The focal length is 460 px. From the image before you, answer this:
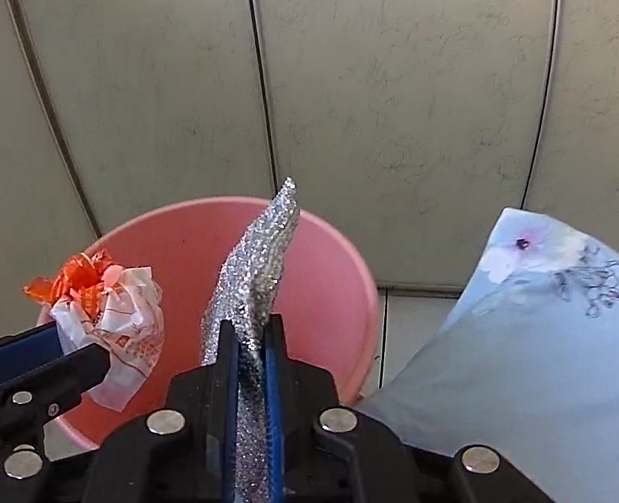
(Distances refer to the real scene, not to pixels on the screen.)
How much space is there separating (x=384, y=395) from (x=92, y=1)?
0.62 metres

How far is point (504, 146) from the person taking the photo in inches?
24.35

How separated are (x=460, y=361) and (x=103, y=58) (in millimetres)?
630

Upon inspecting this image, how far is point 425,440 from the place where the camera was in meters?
0.22

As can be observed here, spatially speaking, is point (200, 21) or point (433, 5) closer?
point (433, 5)

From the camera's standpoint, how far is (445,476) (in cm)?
7.5

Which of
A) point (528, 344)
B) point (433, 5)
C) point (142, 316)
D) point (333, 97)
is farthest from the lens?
point (333, 97)

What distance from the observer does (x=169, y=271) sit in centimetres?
37.5

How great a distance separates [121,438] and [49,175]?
767 mm

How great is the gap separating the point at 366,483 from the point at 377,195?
66.6 cm

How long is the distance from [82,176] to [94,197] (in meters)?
0.05

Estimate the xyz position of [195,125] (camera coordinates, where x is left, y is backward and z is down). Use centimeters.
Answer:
(17.1, -66.6, -19.0)

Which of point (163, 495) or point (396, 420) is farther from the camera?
point (396, 420)

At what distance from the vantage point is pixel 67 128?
695mm

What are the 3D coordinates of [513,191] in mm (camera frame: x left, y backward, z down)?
(-320, -667, -87)

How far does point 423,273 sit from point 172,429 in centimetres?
77.5

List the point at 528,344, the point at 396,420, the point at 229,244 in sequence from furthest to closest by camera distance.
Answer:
the point at 229,244 > the point at 528,344 > the point at 396,420

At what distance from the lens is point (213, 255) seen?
1.253ft

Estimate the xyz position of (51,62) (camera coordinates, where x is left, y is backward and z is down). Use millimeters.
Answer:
(405, -607, -298)

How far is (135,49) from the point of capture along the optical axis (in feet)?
1.91

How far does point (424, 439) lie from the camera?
220 millimetres

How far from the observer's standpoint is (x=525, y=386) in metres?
0.24

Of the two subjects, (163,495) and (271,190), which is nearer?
(163,495)
